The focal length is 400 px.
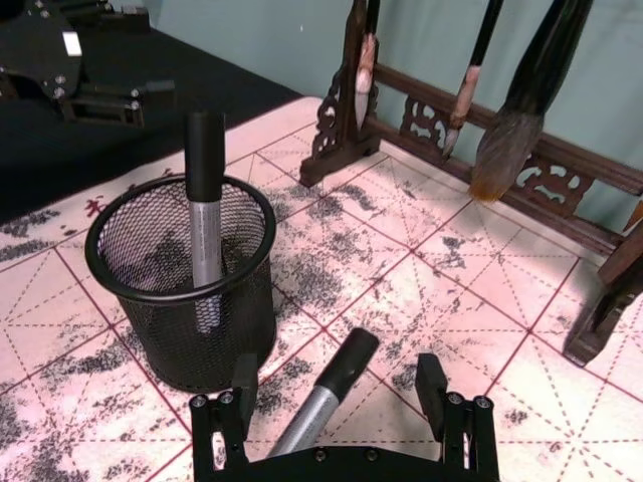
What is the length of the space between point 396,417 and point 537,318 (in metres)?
0.130

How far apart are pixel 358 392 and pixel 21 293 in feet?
0.779

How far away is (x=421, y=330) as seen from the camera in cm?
26.8

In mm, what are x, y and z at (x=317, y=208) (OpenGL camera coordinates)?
(-4, 30, -354)

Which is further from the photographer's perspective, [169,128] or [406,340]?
[169,128]

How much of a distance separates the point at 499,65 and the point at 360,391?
307 mm

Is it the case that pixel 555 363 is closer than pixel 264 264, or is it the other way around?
pixel 264 264

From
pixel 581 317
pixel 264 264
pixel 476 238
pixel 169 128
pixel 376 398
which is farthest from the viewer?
pixel 169 128

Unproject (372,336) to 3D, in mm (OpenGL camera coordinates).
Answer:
(31, -58, -244)

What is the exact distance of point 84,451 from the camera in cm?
20.3

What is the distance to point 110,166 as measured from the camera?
370mm

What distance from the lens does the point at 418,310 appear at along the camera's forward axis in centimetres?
28.0

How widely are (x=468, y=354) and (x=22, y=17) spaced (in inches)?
14.03

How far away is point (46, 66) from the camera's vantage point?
242 mm

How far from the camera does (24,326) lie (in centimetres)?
25.1

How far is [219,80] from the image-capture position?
1.709 feet

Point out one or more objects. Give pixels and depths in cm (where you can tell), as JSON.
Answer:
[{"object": "black mesh pen holder", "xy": [186, 302]}, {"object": "marker", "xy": [324, 399], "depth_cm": 21.8}]

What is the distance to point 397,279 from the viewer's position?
0.299 meters
